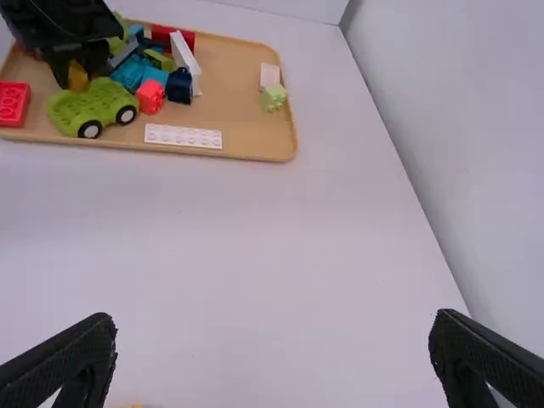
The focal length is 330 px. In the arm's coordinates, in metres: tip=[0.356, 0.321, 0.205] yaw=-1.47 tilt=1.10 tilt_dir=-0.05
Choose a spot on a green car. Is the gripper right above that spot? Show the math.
Green car: pixel (92, 105)
Spot straight below the gripper: (197, 407)
Error right in the image ~ -0.165 m
Error up in the image ~ 0.303 m
Image right, in the arm's axes = (cos(yaw), sin(yaw)) = (cos(-1.47), sin(-1.47)) = (0.101, -0.995)
Image up, in the arm's axes = (-sin(yaw), cos(yaw)) = (0.995, 0.101)
Move = error right * image right + error up * image up = -0.165 * (0.101, -0.995) + 0.303 * (0.995, 0.101) = (0.285, 0.195) m
Target = tip + move = (0.356, 0.321) + (0.285, 0.195) = (0.641, 0.516) m
Length of the move = sqrt(0.285**2 + 0.195**2) = 0.345 m
Lined up (within 0.02 m)? 0.345 >= 0.02, so no
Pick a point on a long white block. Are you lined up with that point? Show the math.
Long white block: pixel (183, 137)
Spot straight below the gripper: (197, 407)
Error right in the image ~ -0.057 m
Error up in the image ~ 0.295 m
Image right, in the arm's axes = (cos(yaw), sin(yaw)) = (cos(-1.47), sin(-1.47)) = (0.101, -0.995)
Image up, in the arm's axes = (-sin(yaw), cos(yaw)) = (0.995, 0.101)
Move = error right * image right + error up * image up = -0.057 * (0.101, -0.995) + 0.295 * (0.995, 0.101) = (0.288, 0.087) m
Target = tip + move = (0.356, 0.321) + (0.288, 0.087) = (0.644, 0.408) m
Length of the move = sqrt(0.288**2 + 0.087**2) = 0.301 m
Lined up (within 0.02 m)? 0.301 >= 0.02, so no
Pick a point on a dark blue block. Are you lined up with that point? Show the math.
Dark blue block: pixel (179, 85)
Spot straight below the gripper: (197, 407)
Error right in the image ~ -0.074 m
Error up in the image ~ 0.366 m
Image right, in the arm's axes = (cos(yaw), sin(yaw)) = (cos(-1.47), sin(-1.47)) = (0.101, -0.995)
Image up, in the arm's axes = (-sin(yaw), cos(yaw)) = (0.995, 0.101)
Move = error right * image right + error up * image up = -0.074 * (0.101, -0.995) + 0.366 * (0.995, 0.101) = (0.357, 0.111) m
Target = tip + move = (0.356, 0.321) + (0.357, 0.111) = (0.713, 0.432) m
Length of the move = sqrt(0.357**2 + 0.111**2) = 0.374 m
Lined up (within 0.02 m)? 0.374 >= 0.02, so no
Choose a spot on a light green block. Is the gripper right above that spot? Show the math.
Light green block: pixel (274, 97)
Spot straight below the gripper: (197, 407)
Error right in the image ~ 0.059 m
Error up in the image ~ 0.394 m
Image right, in the arm's axes = (cos(yaw), sin(yaw)) = (cos(-1.47), sin(-1.47)) = (0.101, -0.995)
Image up, in the arm's axes = (-sin(yaw), cos(yaw)) = (0.995, 0.101)
Move = error right * image right + error up * image up = 0.059 * (0.101, -0.995) + 0.394 * (0.995, 0.101) = (0.398, -0.019) m
Target = tip + move = (0.356, 0.321) + (0.398, -0.019) = (0.754, 0.302) m
Length of the move = sqrt(0.398**2 + (-0.019)**2) = 0.398 m
Lined up (within 0.02 m)? 0.398 >= 0.02, so no
